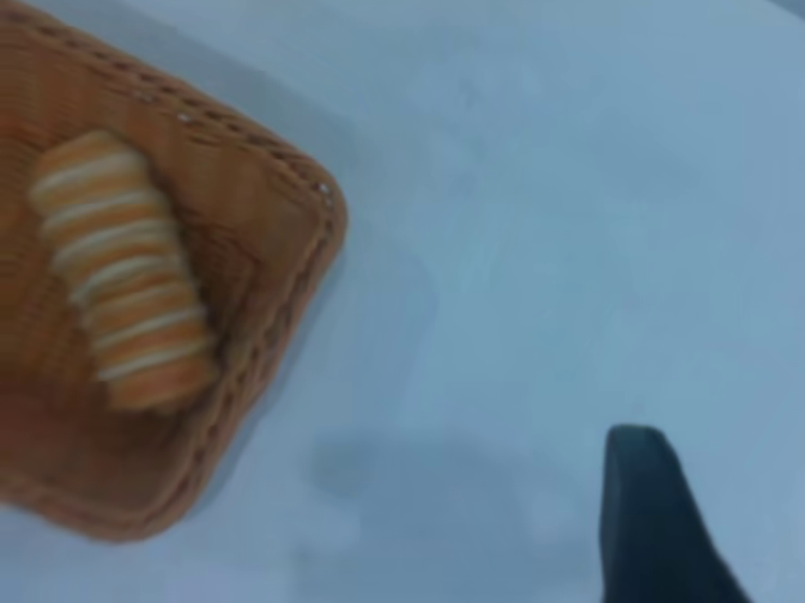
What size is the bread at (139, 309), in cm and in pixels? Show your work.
Physical size ≈ 14.8 cm
Endpoints: (72, 140), (178, 406)
Size in the image = √((178 - 72)² + (406 - 140)²) = 286 px
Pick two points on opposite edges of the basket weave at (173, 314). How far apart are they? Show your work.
Physical size ≈ 21.2 cm
Endpoints: (173, 79), (173, 521)
Size in the image = 521 - 79 = 442 px
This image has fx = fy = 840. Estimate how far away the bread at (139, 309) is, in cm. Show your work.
Distance from the camera = focal length × physical size / size in the image = 840 × 14.8 / 286 = 43.5 cm
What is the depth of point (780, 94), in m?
0.586
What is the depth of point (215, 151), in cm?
43.5
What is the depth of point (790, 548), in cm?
51.9
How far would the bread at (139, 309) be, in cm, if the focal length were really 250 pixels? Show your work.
Distance from the camera = focal length × physical size / size in the image = 250 × 14.8 / 286 = 12.9 cm
